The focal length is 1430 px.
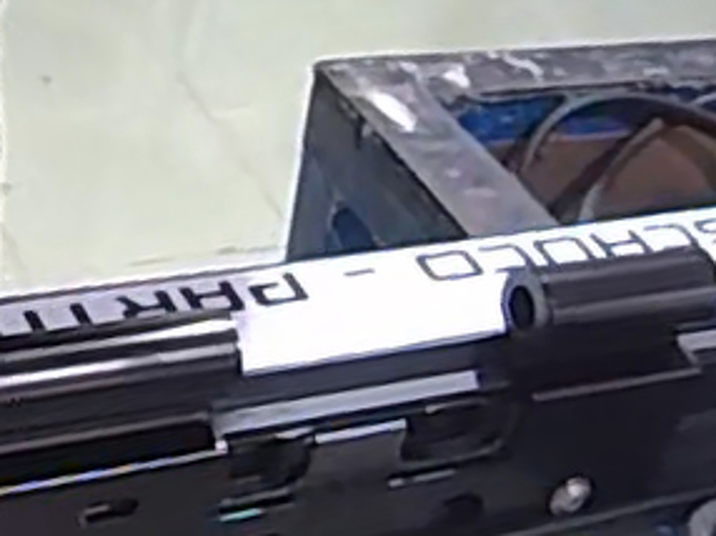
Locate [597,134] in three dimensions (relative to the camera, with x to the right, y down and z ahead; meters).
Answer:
(0.116, -0.065, 0.711)

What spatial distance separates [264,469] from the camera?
1.167ft

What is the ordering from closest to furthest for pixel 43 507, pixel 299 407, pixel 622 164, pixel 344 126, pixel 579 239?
pixel 43 507 < pixel 299 407 < pixel 579 239 < pixel 344 126 < pixel 622 164

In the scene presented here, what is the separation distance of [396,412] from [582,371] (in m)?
0.06

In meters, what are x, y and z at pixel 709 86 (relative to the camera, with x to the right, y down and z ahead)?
(0.172, -0.089, 0.718)

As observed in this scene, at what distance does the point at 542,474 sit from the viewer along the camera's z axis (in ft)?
1.33

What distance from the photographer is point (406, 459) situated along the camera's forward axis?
0.38 meters

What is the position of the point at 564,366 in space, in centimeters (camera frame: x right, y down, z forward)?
(5.6, 2.7, 39.2)

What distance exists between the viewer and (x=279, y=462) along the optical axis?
358 mm

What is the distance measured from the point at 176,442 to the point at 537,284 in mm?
103

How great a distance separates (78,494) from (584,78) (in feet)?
1.42

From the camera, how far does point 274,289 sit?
1.272 ft

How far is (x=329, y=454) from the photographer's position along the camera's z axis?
363 millimetres

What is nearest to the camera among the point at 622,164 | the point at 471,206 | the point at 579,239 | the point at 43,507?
the point at 43,507

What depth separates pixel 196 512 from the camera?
13.62 inches

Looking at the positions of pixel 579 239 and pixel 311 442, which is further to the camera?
pixel 579 239

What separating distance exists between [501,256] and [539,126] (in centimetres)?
27.2

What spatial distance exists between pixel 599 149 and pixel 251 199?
160.6 centimetres

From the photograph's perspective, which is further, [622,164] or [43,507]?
[622,164]

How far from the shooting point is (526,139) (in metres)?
0.68

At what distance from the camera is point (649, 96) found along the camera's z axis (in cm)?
70.1

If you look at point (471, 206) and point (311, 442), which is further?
point (471, 206)

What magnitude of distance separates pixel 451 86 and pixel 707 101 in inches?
5.43
